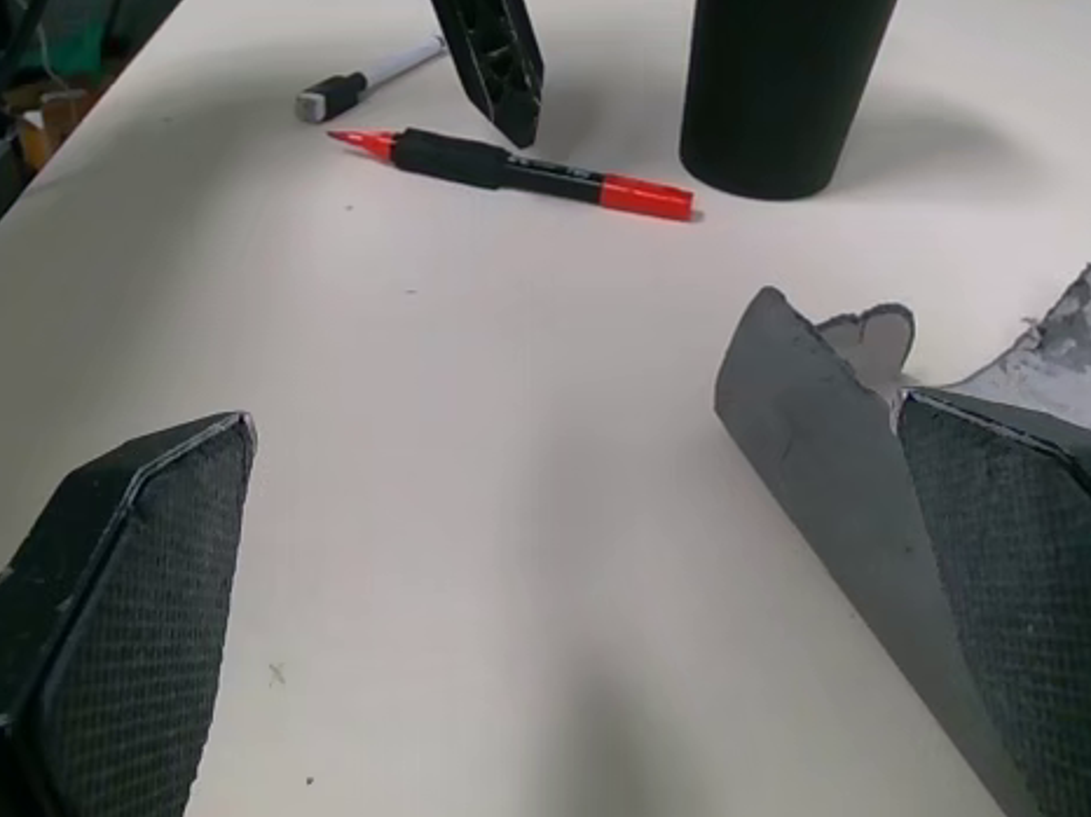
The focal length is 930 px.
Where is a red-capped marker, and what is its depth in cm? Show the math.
Location: (417, 150)
Edges: (330, 134), (690, 208)
Apparent size = sqrt((690 - 330)**2 + (208 - 134)**2) = 368 px
Real size ~ 14.2 cm
Distance = focal length * real size / apparent size = 930 * 14.2 / 368 = 35.9 cm
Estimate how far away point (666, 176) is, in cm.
36.5
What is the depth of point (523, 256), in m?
0.312
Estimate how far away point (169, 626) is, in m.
0.075
